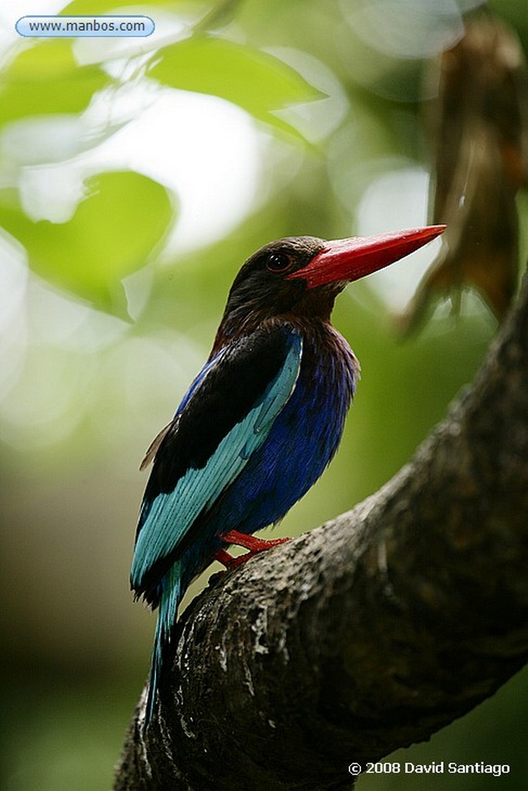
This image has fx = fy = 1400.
Q1. When you look at this photo, can you tell me which of the two, the spot at pixel x=345, y=185 or the kingfisher bird, is positioned farther away from the camera that took it?
A1. The spot at pixel x=345, y=185.

Q2. Based on this photo, what's the distance between the kingfisher bird located at x=253, y=419 and the spot at pixel x=82, y=416? In centimetres, please. No need to be exact. Say it as you would aloud.
A2. Eighteen centimetres.

Q3. Check whether the spot at pixel x=82, y=416 lies at a greater depth than the spot at pixel x=464, y=634. (Y/N)
A3. Y.

Q4. Camera-to-spot at pixel x=337, y=206 range? In centimetres, please. No need to be exact. Say it as you would aloud.
A4. Sixty-three centimetres.

Q5. Any idea how far the spot at pixel x=464, y=634 is from the spot at pixel x=345, y=185? In centimetres, please. No need to be exact. Say it as you would aloud.
A5. Thirty-five centimetres.

